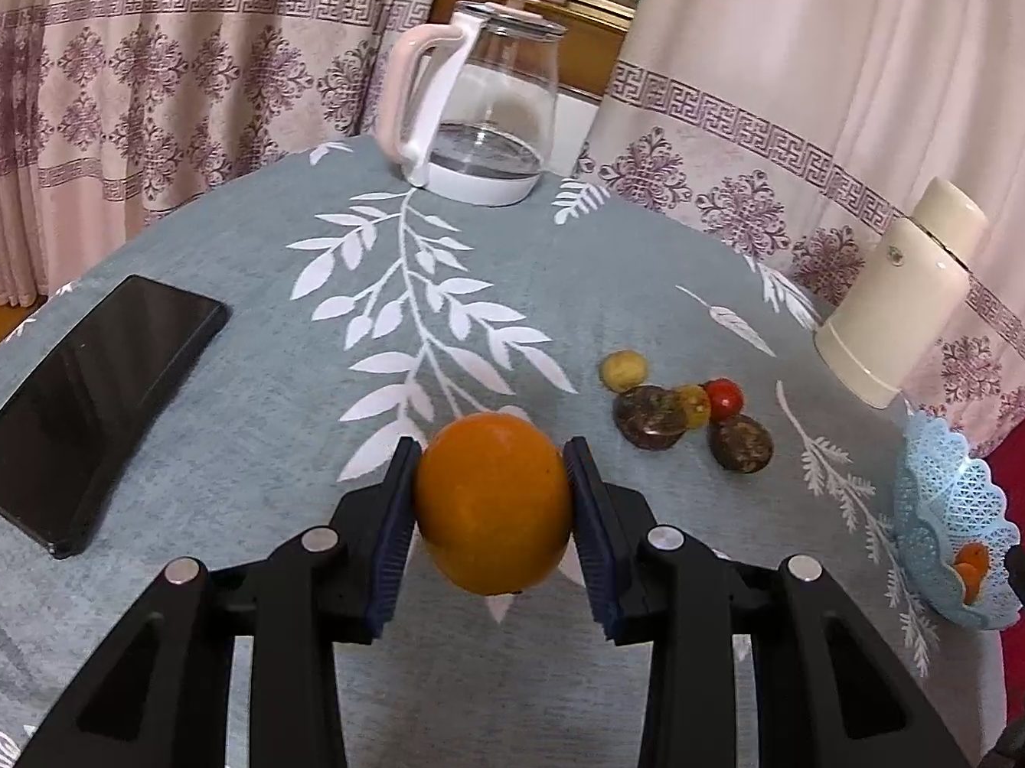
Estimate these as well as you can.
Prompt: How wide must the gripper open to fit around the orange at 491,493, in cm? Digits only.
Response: 3.4

